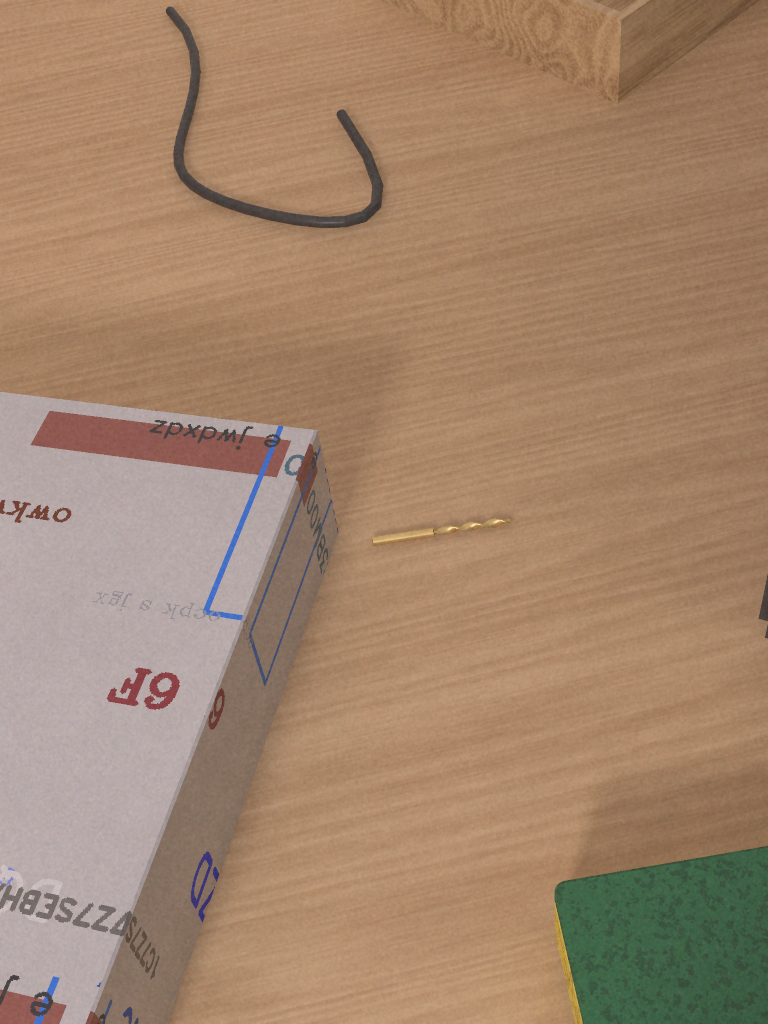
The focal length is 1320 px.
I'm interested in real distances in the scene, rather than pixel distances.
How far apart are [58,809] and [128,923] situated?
0.04 metres

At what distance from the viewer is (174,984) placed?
1.190 ft

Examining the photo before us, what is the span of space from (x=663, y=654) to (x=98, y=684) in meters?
0.18

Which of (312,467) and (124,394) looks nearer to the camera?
(312,467)

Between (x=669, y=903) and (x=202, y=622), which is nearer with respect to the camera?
(x=669, y=903)

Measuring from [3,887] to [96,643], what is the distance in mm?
74

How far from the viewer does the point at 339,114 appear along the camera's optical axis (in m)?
0.62

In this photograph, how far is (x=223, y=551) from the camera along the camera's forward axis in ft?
1.30

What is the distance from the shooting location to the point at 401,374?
0.52 m

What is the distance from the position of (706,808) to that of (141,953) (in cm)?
16.6

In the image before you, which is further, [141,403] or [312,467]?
[141,403]

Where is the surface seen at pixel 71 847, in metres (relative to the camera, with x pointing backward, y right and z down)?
(-0.339, -0.080, 0.086)

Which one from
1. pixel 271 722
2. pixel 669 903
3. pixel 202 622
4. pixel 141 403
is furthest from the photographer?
pixel 141 403

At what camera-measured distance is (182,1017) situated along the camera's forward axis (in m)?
0.36

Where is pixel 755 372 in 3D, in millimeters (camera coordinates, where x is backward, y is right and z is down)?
(-496, 140, -52)

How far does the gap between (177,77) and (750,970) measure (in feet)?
1.69

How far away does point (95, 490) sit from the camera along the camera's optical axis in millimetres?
417

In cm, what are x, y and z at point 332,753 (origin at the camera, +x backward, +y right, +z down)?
(-41.1, -1.6, 7.5)

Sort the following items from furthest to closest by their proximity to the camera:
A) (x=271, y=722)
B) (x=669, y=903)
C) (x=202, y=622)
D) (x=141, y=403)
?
(x=141, y=403), (x=271, y=722), (x=202, y=622), (x=669, y=903)

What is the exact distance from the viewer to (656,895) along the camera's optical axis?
1.123 feet

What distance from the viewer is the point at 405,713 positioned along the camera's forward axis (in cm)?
41.7

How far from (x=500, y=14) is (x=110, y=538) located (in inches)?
14.43

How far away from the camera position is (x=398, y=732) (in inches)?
16.26
